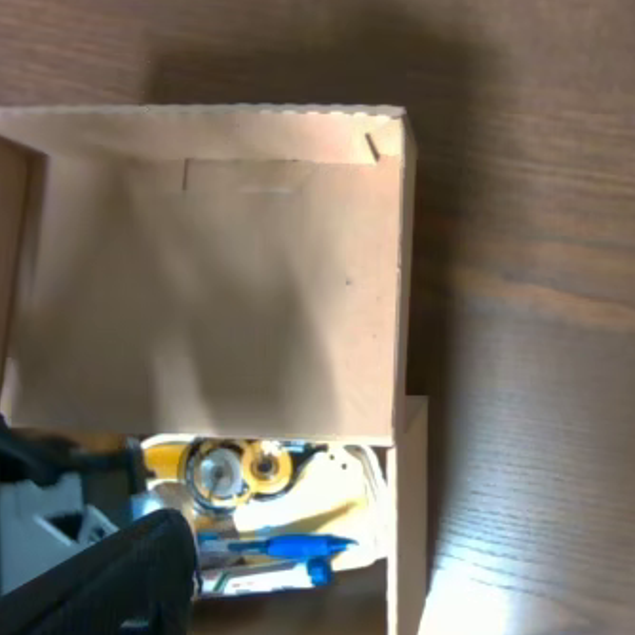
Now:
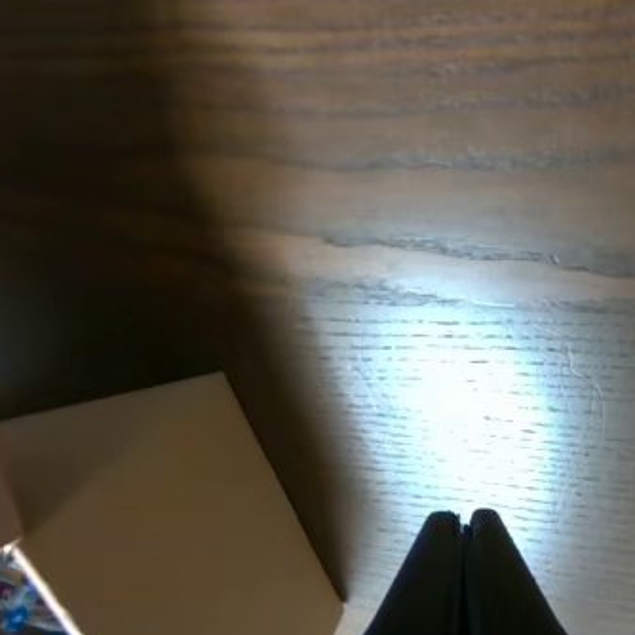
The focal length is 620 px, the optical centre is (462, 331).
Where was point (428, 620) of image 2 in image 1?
on the gripper
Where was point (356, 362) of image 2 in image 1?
[497, 359]
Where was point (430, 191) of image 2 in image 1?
[571, 258]
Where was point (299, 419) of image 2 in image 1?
[442, 398]
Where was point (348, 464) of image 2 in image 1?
[469, 436]
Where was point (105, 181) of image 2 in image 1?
hidden
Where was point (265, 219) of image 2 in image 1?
[463, 260]
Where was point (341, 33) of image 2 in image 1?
[541, 167]
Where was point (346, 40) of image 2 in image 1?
[544, 171]
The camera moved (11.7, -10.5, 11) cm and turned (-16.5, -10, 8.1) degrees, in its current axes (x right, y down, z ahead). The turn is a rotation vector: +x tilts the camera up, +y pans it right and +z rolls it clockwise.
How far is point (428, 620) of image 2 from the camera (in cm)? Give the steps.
In image 1: it moves with the camera, so can't triangulate
Depth by eye ≈ 6.6 cm
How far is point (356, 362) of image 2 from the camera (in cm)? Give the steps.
In image 1: (497, 359)
Lens distortion: small
With the camera's turn undone = (497, 359) rotated by (16.5, 10, -8.1) degrees = (602, 162)
Parallax in x = 602 − 356 = 246 px
Pixels from centre = 602 − 462 = 140 px
Depth = (focal length × move right − pixels from centre × move ahead) ÷ parallax = (620 × 11.7 − 140 × 11) ÷ 246 = (7254 − 1540) ÷ 246 = 5714 ÷ 246 = 23.2 cm
